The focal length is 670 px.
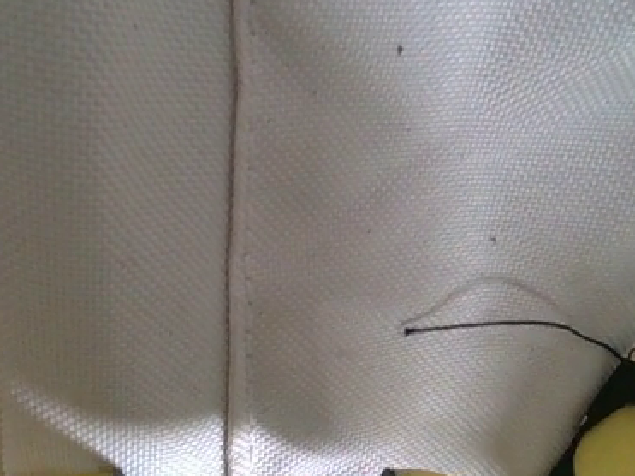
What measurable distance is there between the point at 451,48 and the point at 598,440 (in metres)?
0.07

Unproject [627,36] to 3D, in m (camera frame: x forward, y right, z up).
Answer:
(0.096, 0.042, 0.027)

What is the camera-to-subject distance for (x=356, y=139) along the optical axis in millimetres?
90

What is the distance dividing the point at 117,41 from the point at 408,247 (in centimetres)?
4.9

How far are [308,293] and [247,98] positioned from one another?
0.094 ft

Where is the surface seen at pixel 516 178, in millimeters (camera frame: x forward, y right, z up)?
(99, 28, 8)

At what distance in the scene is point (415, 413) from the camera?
0.352ft

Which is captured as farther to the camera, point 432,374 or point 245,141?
point 432,374

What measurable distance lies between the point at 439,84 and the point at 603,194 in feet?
0.11

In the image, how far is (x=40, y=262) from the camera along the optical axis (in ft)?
0.26

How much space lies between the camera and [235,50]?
0.266 ft

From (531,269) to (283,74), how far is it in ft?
0.17

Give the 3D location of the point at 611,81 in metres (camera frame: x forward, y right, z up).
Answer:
(0.098, 0.041, 0.022)

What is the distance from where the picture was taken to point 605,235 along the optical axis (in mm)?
110

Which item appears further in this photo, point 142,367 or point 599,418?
point 599,418

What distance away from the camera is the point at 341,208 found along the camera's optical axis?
9.2 cm

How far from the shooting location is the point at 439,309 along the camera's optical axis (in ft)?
0.34

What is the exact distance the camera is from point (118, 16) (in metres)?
0.07

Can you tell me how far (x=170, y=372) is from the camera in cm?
8.7
